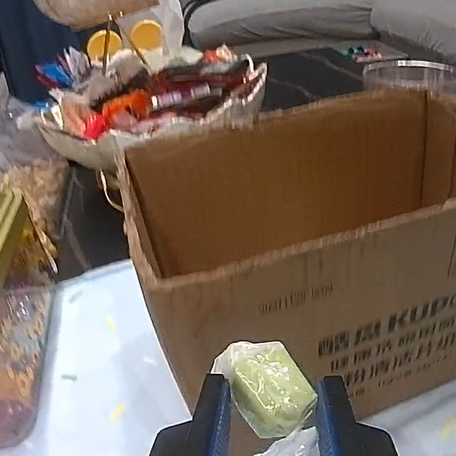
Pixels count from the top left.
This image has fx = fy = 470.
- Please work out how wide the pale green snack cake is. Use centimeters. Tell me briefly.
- 2.0 cm, roughly.
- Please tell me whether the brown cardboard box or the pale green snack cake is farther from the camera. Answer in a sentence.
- The brown cardboard box sits farther back.
